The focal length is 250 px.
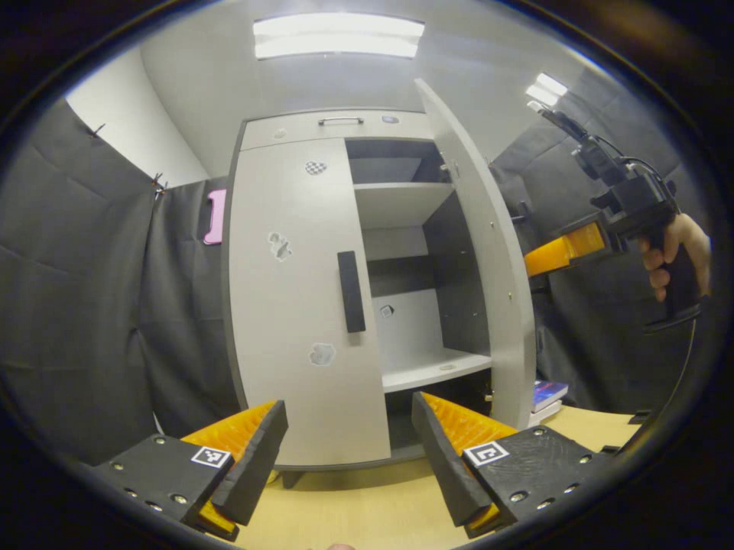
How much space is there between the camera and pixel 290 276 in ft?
1.420

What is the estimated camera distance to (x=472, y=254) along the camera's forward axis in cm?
52.1

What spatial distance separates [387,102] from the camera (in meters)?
1.634

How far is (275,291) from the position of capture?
0.424m

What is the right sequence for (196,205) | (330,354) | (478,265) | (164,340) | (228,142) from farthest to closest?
(228,142), (196,205), (164,340), (478,265), (330,354)

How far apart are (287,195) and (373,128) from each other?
321mm

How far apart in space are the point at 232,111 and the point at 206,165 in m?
0.857

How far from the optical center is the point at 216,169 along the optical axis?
2.081 m

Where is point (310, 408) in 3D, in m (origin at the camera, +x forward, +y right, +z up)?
(0.392, -0.101, -0.289)

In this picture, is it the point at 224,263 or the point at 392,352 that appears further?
the point at 392,352

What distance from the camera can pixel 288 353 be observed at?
16.01 inches

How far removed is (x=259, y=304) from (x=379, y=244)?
0.484 metres

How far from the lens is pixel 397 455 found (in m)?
0.420

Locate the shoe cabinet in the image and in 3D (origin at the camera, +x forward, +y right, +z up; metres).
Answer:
(310, 305), at (0.427, -0.102, -0.063)

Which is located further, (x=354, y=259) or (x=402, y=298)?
(x=402, y=298)

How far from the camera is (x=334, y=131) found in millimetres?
524

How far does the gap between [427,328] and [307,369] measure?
1.543 ft

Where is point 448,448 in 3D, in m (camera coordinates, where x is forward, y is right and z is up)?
(0.078, 0.039, -0.086)
